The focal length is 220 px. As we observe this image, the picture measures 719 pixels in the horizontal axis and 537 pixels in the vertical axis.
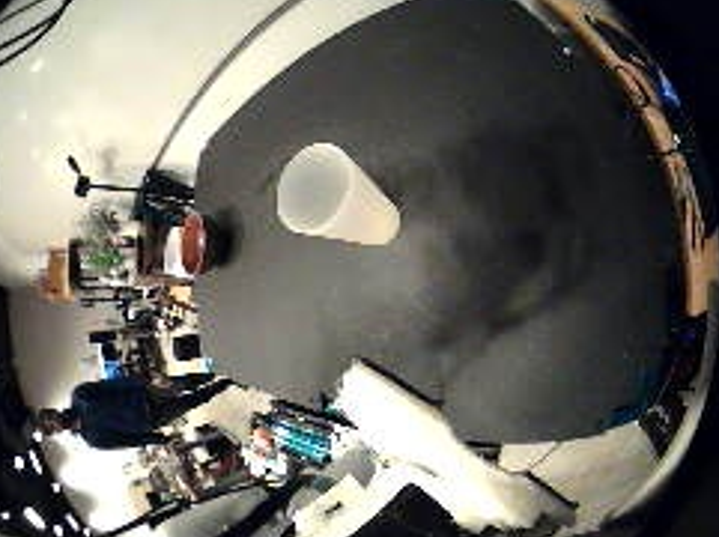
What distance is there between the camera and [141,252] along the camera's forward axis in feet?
3.186

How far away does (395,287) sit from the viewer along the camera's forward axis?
35.4 cm

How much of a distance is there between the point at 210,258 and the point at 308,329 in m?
0.344

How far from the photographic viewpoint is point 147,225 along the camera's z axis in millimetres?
998

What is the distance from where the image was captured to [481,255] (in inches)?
11.76

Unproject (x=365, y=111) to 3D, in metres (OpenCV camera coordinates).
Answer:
(0.022, -0.298, 0.394)

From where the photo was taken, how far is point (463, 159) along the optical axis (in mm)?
313

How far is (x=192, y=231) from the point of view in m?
0.583

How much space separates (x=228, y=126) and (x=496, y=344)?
0.979 meters

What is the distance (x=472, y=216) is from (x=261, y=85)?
2.470 feet

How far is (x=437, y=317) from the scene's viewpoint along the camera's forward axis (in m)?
0.321

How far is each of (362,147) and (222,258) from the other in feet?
1.609

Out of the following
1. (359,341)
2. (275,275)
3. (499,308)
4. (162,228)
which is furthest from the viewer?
(162,228)

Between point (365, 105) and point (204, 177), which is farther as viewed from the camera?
point (204, 177)

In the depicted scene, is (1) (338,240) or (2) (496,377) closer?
(2) (496,377)

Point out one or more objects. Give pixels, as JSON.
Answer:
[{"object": "dark grey table mat", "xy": [538, 153]}]

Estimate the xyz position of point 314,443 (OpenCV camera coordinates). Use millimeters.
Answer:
(-99, 455, 495)

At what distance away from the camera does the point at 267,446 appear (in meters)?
1.176
